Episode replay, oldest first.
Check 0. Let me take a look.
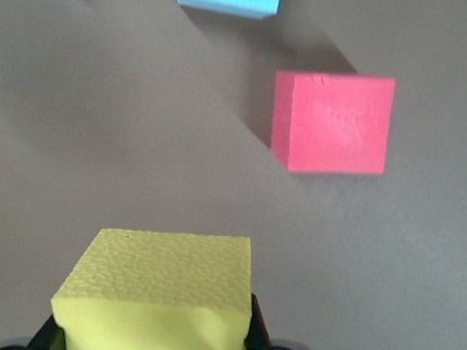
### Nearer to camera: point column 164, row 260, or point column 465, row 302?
point column 164, row 260

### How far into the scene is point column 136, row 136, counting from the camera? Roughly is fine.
33 centimetres

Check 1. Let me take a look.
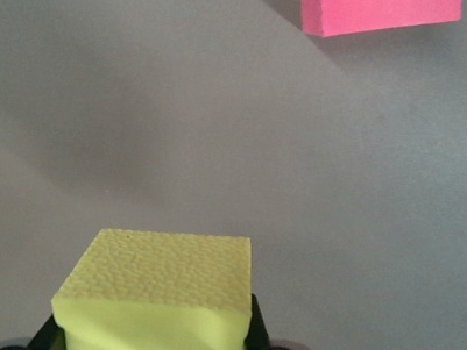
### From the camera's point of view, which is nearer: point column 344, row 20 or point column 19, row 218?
point column 344, row 20

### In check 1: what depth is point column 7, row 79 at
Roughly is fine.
28 centimetres

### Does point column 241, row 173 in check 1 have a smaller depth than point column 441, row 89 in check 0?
yes

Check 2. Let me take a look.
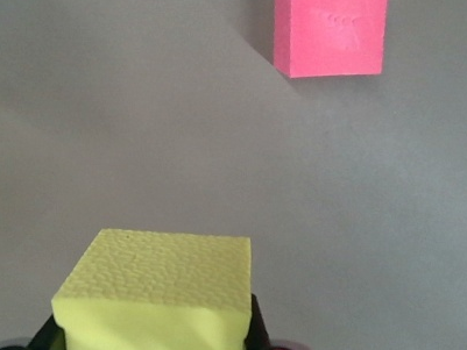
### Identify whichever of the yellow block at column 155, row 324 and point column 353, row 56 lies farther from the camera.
point column 353, row 56

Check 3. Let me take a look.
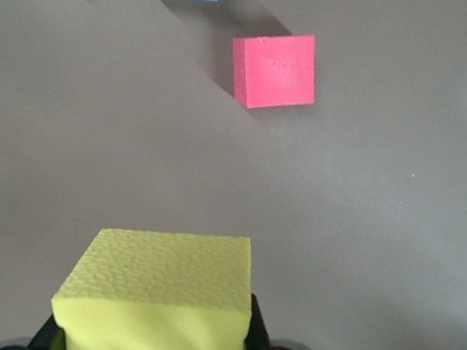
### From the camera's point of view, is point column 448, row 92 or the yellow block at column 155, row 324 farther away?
point column 448, row 92

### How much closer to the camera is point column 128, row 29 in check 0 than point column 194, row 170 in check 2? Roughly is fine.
7 centimetres

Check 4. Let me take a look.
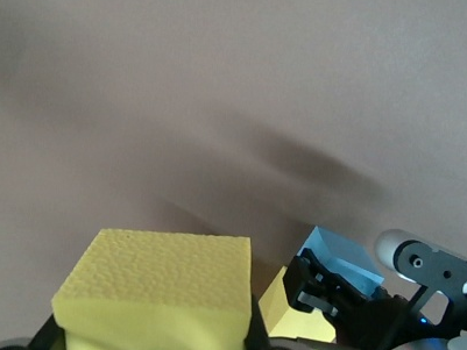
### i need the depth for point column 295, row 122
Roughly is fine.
44 centimetres

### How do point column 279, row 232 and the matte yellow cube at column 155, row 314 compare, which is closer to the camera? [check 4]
the matte yellow cube at column 155, row 314

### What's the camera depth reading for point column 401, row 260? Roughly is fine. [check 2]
43 centimetres

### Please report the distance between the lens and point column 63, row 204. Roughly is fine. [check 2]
38 centimetres

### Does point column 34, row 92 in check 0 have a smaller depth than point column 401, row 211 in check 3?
yes

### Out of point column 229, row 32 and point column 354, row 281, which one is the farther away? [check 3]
point column 354, row 281

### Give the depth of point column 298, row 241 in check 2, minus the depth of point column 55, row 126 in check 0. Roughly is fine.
9 centimetres

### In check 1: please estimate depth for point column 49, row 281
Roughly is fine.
33 centimetres

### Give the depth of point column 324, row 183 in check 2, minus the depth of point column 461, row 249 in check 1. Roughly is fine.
8 centimetres

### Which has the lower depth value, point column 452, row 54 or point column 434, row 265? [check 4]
point column 434, row 265

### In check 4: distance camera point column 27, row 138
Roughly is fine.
43 centimetres

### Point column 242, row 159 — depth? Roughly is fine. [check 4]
45 centimetres

